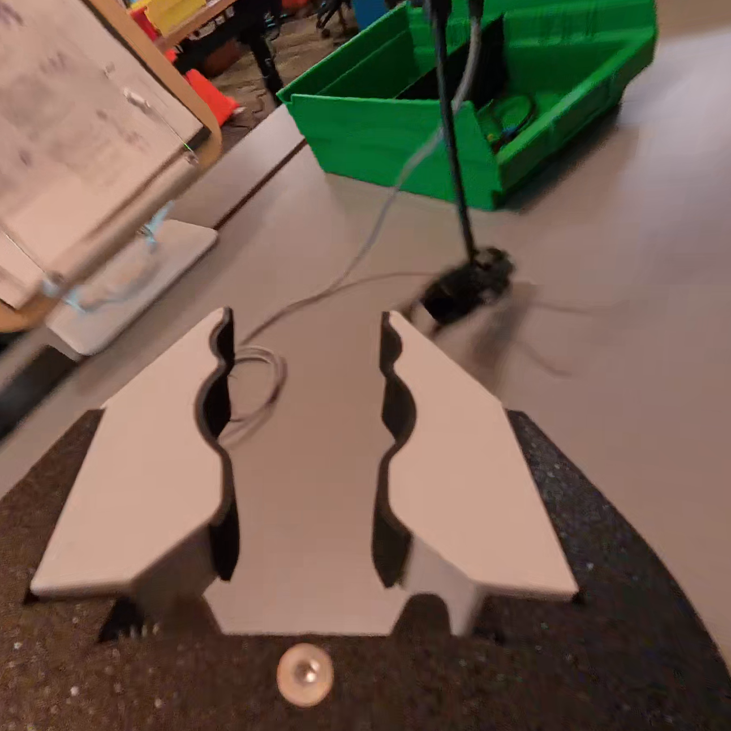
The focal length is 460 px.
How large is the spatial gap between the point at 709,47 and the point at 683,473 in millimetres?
456

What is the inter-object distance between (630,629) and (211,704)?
0.052 metres

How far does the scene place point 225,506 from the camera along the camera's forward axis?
71 mm

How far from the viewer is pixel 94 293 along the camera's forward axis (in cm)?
55.9

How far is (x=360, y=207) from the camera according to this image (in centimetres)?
49.5

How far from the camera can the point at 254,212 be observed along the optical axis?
57.3cm

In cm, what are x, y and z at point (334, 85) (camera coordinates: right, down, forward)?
(-4.4, -33.9, 54.7)

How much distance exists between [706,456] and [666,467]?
0.060ft

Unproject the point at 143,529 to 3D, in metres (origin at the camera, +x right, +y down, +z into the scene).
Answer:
(-0.034, 0.025, 0.066)

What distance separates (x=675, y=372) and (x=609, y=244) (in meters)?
0.118

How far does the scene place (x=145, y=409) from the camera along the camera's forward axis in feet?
0.290

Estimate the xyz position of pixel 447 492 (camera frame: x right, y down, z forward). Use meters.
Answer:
(0.013, 0.021, 0.079)

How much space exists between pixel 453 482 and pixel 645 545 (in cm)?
2.8

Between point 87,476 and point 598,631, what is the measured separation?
0.079 metres

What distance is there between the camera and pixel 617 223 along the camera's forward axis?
0.364m

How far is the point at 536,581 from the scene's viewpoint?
0.067 m

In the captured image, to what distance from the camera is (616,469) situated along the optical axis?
9.94 inches

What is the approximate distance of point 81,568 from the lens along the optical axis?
60 millimetres
